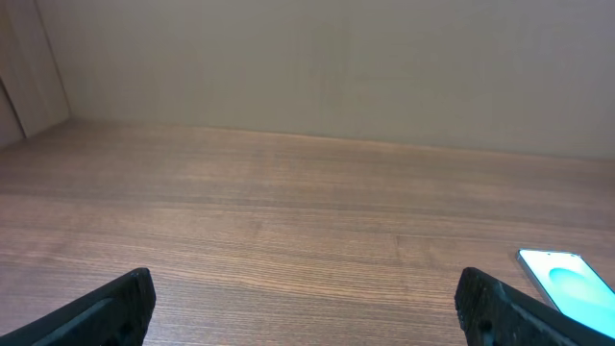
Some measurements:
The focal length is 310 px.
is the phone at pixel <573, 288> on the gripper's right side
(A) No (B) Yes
B
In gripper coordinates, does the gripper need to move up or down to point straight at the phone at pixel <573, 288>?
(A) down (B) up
A
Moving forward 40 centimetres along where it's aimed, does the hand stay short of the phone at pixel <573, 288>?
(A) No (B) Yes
A
